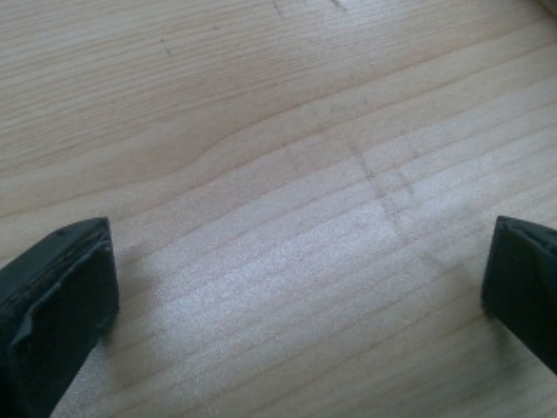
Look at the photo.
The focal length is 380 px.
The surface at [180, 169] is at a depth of 4 inches.
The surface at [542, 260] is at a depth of 3 inches.
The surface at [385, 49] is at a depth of 5 inches.
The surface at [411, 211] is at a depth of 4 inches.
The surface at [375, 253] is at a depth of 4 inches.
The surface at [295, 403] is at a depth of 4 inches.
